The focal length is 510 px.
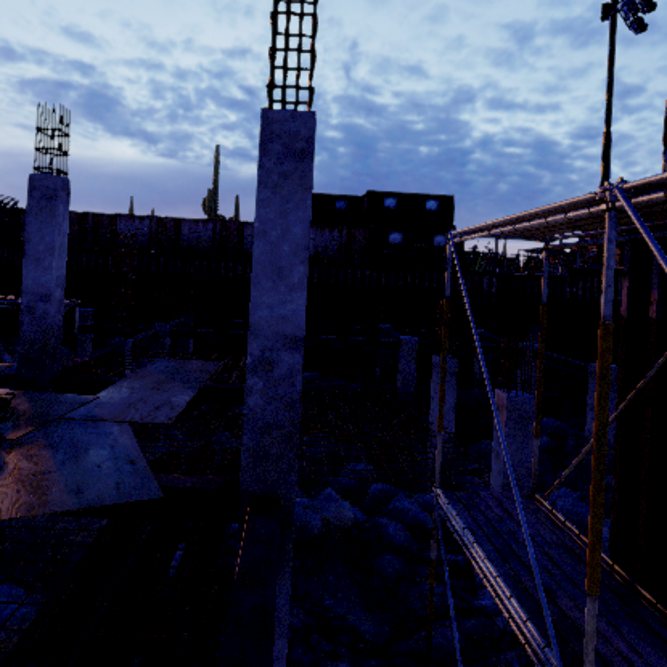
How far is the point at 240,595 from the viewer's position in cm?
401

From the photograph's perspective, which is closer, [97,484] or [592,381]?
[97,484]

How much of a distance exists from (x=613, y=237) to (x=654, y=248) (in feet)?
1.85

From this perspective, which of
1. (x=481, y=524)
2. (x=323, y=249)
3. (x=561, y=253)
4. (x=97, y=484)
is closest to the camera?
(x=97, y=484)

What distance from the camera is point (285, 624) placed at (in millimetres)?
5907

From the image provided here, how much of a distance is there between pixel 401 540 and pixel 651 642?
7.59m

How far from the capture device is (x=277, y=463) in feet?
18.7

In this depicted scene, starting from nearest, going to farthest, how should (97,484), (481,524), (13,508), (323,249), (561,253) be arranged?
1. (13,508)
2. (97,484)
3. (481,524)
4. (323,249)
5. (561,253)

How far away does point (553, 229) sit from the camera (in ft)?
22.3

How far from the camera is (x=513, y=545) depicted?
682 cm

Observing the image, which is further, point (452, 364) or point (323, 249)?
point (323, 249)

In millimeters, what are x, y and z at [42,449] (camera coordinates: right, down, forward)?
(-3665, 1419, 6476)

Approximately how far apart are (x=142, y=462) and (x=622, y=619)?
5.31 m

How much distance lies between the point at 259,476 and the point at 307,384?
17.4 m

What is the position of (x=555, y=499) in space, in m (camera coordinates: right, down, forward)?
(5.76, 4.22, 14.47)

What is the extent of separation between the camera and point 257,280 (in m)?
5.46

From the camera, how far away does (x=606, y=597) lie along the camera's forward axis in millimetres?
5947

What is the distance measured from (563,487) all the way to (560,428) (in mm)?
5603

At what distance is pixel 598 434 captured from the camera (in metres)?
4.09

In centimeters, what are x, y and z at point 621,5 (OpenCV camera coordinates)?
(1134, -1300, 1955)

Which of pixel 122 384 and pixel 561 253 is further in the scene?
pixel 561 253

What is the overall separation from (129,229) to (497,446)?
24.9m

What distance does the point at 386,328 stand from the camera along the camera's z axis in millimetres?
25959
